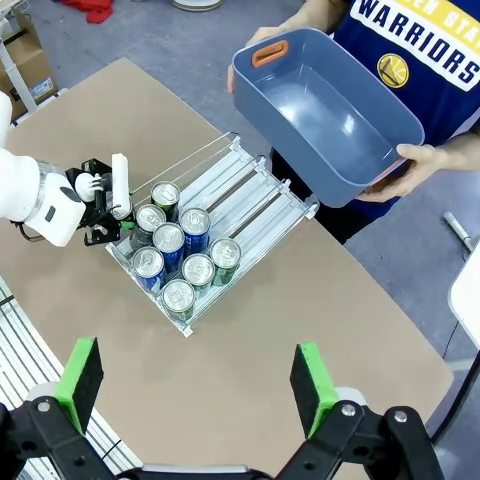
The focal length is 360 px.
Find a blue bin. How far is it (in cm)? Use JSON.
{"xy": [336, 124], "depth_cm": 56.1}
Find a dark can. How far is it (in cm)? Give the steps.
Position in the image: (225, 250)
Endpoints: (213, 262), (239, 262)
Span in the image = 239 − 213 = 26 px
Real span ≈ 4.2 cm
Depth = focal length × real span ÷ span in the image = 360 × 4.2 ÷ 26 = 58.2 cm
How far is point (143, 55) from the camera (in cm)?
204.2
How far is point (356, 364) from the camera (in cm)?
64.9
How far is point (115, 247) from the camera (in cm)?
69.1
